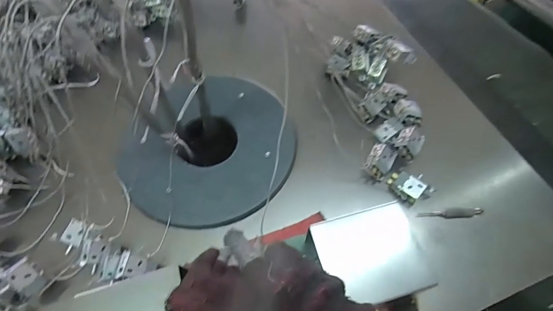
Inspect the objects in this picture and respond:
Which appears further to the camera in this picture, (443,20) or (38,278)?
(443,20)

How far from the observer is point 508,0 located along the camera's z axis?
1.798 m

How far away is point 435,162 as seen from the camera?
557 millimetres

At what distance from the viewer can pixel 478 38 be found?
1.020m

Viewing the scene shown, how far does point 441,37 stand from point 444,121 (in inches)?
28.39

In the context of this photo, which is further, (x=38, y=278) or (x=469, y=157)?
(x=469, y=157)

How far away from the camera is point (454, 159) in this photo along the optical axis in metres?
0.546

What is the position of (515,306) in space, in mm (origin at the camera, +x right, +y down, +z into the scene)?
(783, 493, 1027)

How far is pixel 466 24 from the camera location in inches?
41.45

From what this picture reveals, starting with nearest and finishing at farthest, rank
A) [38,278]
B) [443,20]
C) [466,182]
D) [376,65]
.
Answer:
[38,278], [466,182], [376,65], [443,20]

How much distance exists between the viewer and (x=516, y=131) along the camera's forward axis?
0.900 metres

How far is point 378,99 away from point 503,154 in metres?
0.223

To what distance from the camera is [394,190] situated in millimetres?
519

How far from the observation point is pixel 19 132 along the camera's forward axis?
0.547 m

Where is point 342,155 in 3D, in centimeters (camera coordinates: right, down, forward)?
(11.8, 0.0, 56.1)

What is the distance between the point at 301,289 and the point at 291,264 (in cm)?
3.1

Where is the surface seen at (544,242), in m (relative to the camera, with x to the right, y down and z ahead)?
(0.401, 0.130, 0.469)

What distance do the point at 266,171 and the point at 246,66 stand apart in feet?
1.373

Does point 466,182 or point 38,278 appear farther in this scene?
point 466,182

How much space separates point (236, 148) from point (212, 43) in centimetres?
36.7

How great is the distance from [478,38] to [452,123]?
25.55 inches

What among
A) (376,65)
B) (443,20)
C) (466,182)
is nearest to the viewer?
(466,182)

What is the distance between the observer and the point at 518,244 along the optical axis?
0.468m
